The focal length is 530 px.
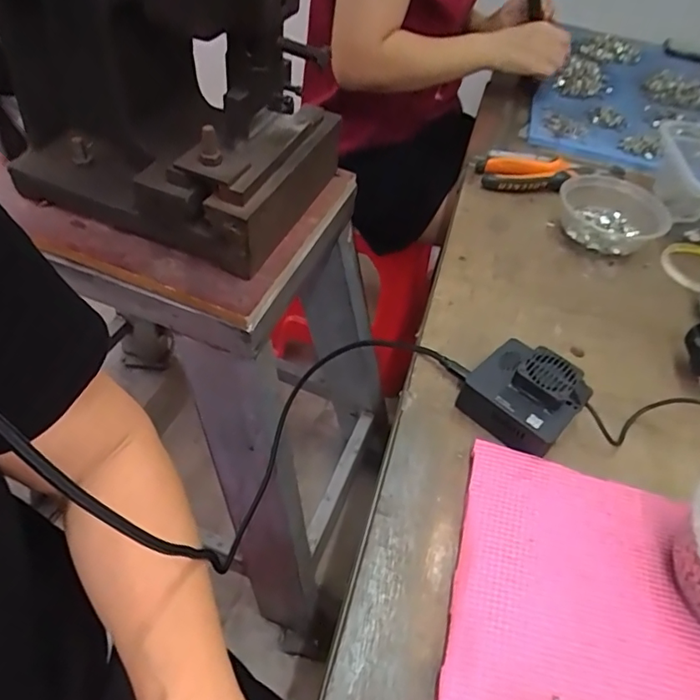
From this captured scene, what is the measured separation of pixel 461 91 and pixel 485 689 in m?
0.865

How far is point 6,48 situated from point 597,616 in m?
0.693

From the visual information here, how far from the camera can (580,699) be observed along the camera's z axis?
29.2 cm

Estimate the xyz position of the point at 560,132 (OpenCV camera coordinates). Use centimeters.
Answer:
(28.6, -29.6, 72.5)

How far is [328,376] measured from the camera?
3.505 feet

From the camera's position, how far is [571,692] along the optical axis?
0.294 metres

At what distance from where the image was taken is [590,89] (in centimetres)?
80.4

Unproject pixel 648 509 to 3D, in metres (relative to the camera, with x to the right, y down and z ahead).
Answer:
(0.207, 0.111, 0.370)

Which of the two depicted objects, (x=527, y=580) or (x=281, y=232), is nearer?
(x=527, y=580)

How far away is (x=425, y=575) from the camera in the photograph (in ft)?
1.116

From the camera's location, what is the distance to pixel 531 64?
0.798 meters

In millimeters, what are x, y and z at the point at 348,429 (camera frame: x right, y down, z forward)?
(-3, 165, 1100)

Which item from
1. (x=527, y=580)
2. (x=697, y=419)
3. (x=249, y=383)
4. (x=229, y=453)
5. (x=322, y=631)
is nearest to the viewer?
(x=527, y=580)

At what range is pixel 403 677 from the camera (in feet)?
0.988

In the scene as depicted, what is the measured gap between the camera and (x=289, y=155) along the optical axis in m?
0.562

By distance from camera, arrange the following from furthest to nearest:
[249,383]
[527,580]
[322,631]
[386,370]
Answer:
[386,370] → [322,631] → [249,383] → [527,580]

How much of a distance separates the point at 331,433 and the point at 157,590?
3.058 ft

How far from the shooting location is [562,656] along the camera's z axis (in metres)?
0.306

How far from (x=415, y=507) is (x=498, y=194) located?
1.360 feet

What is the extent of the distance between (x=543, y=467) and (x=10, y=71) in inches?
24.41

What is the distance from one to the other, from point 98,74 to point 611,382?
565 millimetres

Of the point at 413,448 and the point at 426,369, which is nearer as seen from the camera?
the point at 413,448

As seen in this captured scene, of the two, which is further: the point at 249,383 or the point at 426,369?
the point at 249,383
